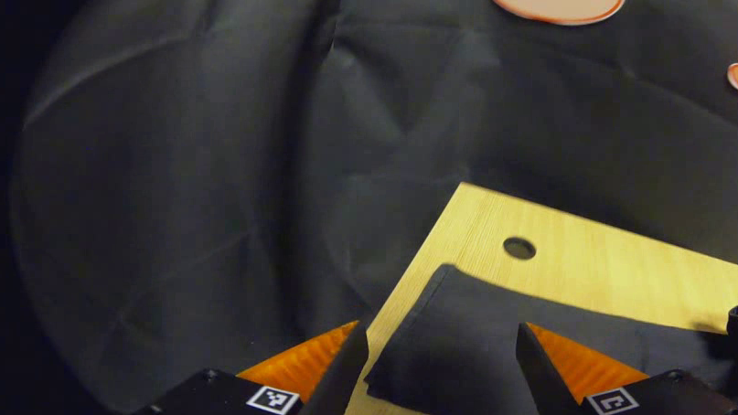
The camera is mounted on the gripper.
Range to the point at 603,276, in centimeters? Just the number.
34

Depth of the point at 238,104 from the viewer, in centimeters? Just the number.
45

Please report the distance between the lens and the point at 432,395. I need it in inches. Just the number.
9

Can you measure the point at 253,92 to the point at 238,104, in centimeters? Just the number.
4

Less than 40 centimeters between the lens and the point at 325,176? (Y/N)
N

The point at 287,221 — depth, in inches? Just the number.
26

